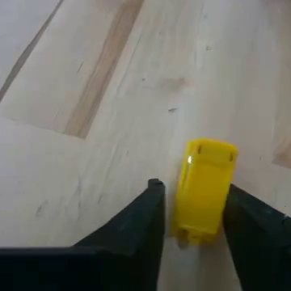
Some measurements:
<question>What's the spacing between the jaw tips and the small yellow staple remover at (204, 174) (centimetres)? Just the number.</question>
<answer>1.1</answer>
